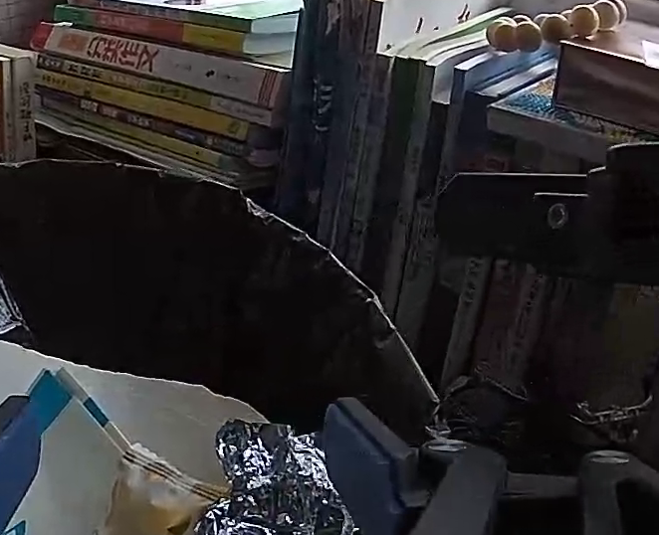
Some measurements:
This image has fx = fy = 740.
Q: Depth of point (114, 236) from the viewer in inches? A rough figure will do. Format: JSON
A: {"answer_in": 13}
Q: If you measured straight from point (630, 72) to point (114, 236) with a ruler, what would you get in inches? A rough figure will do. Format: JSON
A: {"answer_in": 12}
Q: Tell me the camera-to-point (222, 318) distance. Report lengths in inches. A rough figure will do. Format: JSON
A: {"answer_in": 12}
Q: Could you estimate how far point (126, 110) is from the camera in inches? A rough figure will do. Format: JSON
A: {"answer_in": 22}
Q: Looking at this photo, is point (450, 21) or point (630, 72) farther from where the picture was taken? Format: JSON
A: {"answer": "point (450, 21)"}
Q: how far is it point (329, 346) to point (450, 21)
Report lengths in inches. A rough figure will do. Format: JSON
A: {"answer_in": 14}
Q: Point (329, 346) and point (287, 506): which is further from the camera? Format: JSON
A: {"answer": "point (329, 346)"}
